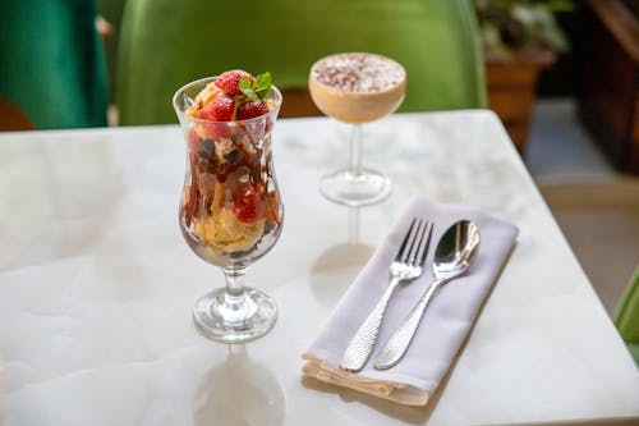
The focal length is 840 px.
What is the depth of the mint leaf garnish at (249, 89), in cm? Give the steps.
Edge pixels: (245, 75), (249, 100)
Real size ≈ 2.4 cm
Size in pixels = √((249 − 245)² + (100 − 75)²) = 25 px
Depth = focal length × real size ÷ size in pixels = 840 × 2.4 ÷ 25 = 80.6 cm
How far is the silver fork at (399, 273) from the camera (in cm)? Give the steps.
Edge pixels: (430, 221), (352, 372)
Real size ≈ 18.6 cm
Size in pixels = √((430 − 352)² + (372 − 221)²) = 170 px
Depth = focal length × real size ÷ size in pixels = 840 × 18.6 ÷ 170 = 91.9 cm
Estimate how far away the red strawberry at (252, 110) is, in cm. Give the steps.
Edge pixels: (237, 113), (268, 108)
Real size ≈ 3.0 cm
Size in pixels = √((268 − 237)² + (113 − 108)²) = 31 px
Depth = focal length × real size ÷ size in pixels = 840 × 3.0 ÷ 31 = 81.3 cm
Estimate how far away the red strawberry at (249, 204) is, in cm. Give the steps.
Edge pixels: (234, 215), (261, 198)
Real size ≈ 3.1 cm
Size in pixels = √((261 − 234)² + (215 − 198)²) = 32 px
Depth = focal length × real size ÷ size in pixels = 840 × 3.1 ÷ 32 = 81.4 cm
